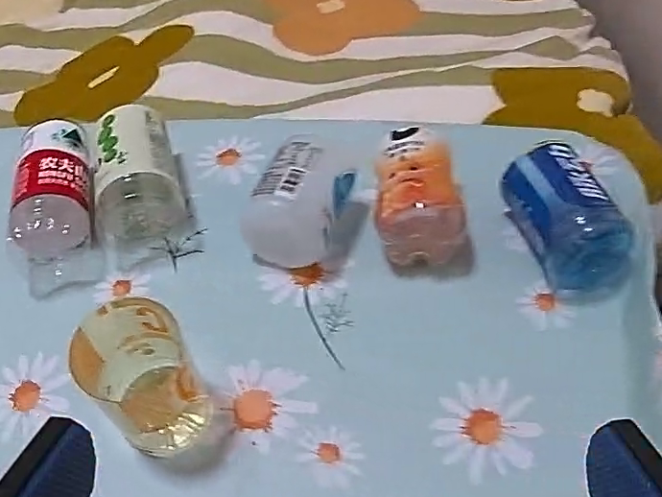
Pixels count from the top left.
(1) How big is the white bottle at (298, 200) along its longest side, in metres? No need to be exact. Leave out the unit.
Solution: 0.09
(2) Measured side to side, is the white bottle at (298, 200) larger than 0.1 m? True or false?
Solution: False
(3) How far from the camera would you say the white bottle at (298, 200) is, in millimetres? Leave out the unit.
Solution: 365
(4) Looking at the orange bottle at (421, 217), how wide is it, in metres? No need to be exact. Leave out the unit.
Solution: 0.05
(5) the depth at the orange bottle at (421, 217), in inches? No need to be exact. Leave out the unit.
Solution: 14
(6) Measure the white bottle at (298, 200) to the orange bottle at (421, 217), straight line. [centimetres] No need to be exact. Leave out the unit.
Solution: 8
